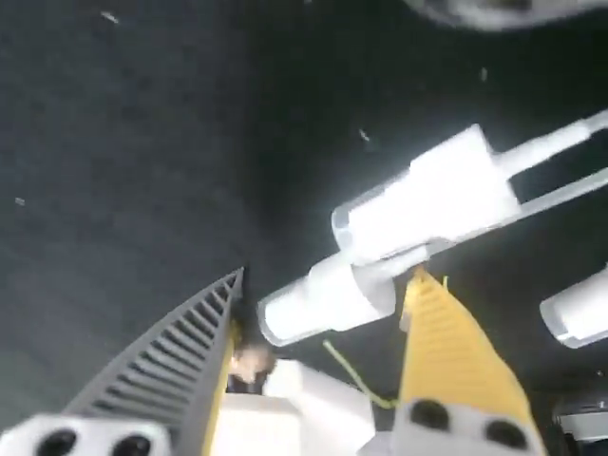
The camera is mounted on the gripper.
The range from the camera to the point at (329,35) is 0.098 m.
The distance from the camera to the point at (194,201) comes out to 0.130 m.
The offset in depth of the point at (37,223) relative to the point at (65,35) is 0.038 m.
The camera is separated from the point at (30,403) by 0.216 m.
From where the picture was taken, the point at (349,189) is about 0.125 m away.
The photo places the point at (167,249) at a depth of 0.143 m.
The distance separating the point at (167,249) and the point at (30,403) is roughly 0.141 m.
